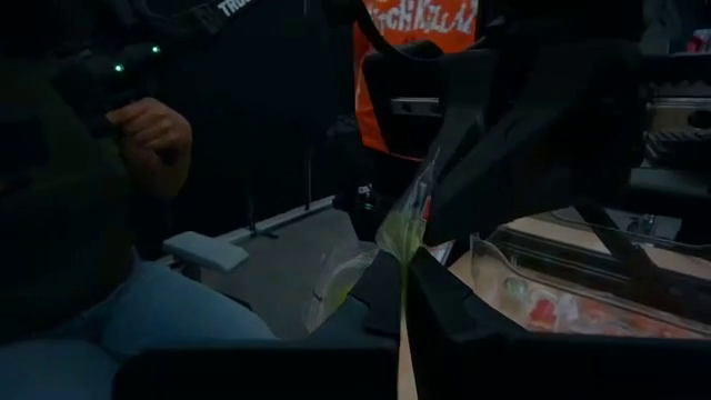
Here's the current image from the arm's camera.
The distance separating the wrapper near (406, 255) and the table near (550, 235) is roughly 52.2 centimeters.
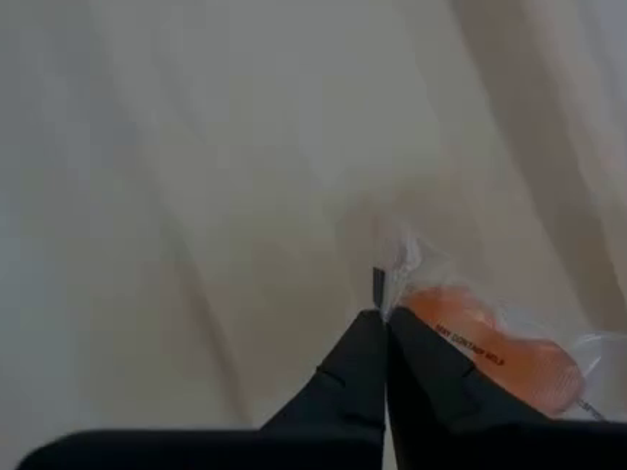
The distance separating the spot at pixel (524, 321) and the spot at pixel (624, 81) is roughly 9.6 centimeters.
